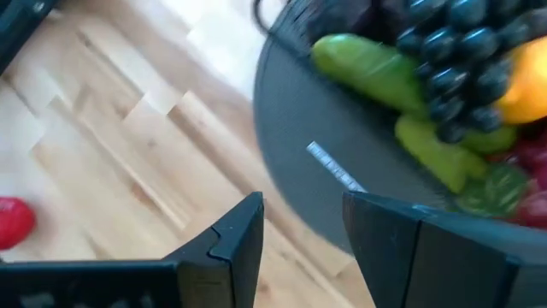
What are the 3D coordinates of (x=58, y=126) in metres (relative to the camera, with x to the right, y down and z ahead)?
(-0.293, -0.038, 0.365)

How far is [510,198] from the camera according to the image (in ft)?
0.566

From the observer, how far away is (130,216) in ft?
1.153

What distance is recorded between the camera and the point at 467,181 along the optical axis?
214 mm

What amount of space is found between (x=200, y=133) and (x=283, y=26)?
15.8 cm

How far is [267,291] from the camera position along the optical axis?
326mm

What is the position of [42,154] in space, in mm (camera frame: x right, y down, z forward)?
(-318, 0, 369)

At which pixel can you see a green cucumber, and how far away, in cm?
(367, 63), 19.6 cm

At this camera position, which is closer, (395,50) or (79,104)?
(395,50)

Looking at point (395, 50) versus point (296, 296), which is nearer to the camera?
point (395, 50)

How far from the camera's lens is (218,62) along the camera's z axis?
13.03 inches

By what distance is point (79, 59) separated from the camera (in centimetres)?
35.8

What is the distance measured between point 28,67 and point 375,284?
49.1cm

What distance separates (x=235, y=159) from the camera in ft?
1.082

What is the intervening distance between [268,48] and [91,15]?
0.787ft

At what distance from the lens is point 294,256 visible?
0.321 metres

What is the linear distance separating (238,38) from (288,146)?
0.464ft

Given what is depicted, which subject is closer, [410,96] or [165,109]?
[410,96]

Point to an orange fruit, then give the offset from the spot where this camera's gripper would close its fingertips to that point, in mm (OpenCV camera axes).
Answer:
[525, 90], offset (132, -56, 49)
